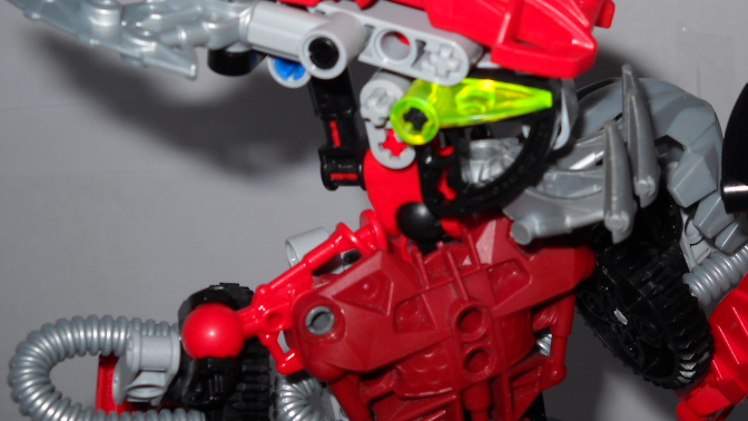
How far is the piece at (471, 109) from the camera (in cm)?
19.3
